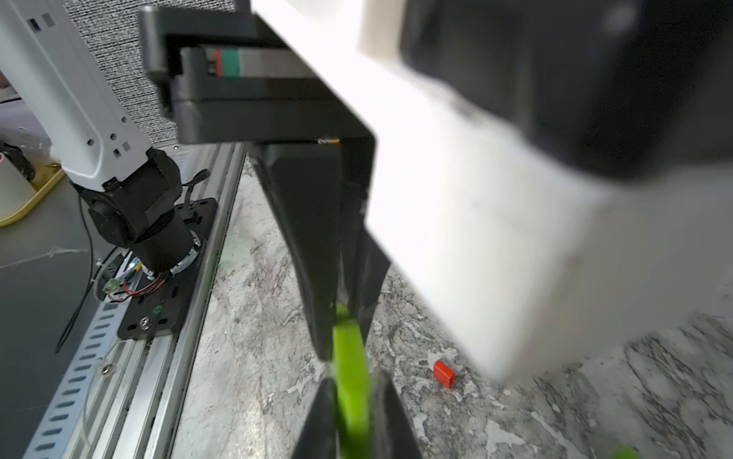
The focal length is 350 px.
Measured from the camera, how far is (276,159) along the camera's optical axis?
0.271 feet

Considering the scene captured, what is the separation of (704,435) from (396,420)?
1.052 feet

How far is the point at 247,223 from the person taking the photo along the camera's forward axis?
49.2cm

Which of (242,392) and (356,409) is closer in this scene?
(356,409)

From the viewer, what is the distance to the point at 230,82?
0.07m

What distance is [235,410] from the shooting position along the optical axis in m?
0.32

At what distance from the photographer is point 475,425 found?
29.2cm

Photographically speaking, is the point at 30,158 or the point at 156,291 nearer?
the point at 156,291

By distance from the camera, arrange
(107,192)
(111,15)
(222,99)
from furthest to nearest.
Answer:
(111,15), (107,192), (222,99)

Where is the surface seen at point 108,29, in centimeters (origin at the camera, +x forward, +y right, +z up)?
(56.0, -44.4, 32.1)

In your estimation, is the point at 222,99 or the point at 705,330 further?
the point at 705,330

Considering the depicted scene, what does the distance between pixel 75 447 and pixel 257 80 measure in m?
0.39

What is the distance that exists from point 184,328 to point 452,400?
11.16 inches

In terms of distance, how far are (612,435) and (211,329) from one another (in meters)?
0.37

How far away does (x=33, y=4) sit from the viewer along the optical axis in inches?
8.81

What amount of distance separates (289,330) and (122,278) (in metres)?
0.23

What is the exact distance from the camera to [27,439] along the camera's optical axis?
12.71 inches

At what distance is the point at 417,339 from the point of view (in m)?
0.34

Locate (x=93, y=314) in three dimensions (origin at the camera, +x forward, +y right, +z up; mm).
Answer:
(408, -322, -92)

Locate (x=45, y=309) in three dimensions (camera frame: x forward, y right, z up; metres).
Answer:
(0.422, -0.394, -0.090)

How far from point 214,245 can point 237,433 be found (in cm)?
23.0

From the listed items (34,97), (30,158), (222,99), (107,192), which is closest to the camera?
(222,99)

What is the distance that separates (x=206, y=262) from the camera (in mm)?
439
